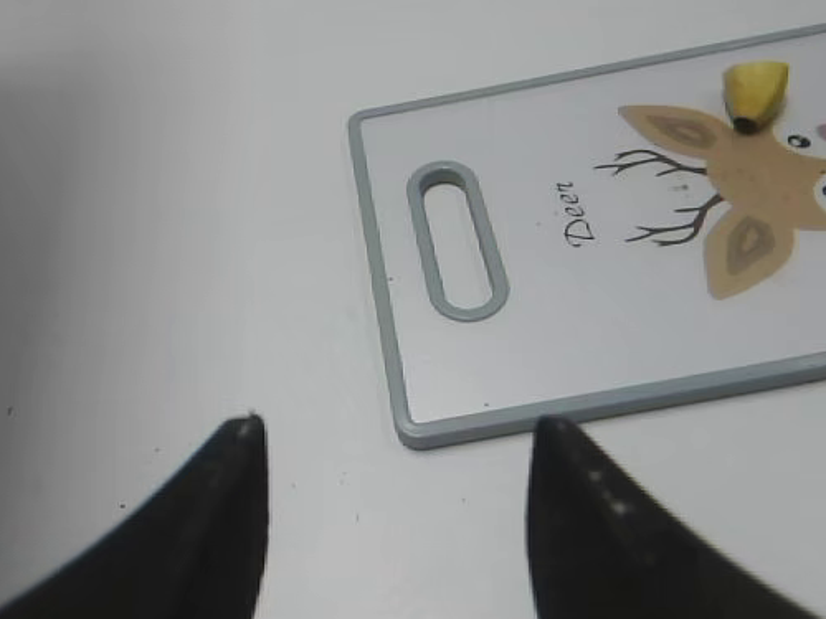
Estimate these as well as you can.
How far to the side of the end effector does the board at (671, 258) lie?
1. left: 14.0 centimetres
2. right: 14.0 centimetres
2.
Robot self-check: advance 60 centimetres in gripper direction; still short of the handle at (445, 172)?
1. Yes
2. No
2.
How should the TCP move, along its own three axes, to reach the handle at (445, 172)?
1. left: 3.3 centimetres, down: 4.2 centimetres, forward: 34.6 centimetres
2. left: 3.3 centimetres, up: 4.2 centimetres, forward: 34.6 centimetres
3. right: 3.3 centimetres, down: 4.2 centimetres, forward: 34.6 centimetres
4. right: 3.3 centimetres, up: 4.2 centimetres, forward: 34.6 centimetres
3.
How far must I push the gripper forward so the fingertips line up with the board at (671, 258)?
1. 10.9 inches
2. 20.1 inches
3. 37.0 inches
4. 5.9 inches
1.
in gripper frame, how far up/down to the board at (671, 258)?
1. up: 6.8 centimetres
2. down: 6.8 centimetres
2.
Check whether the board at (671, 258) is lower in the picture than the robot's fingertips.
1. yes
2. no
2.
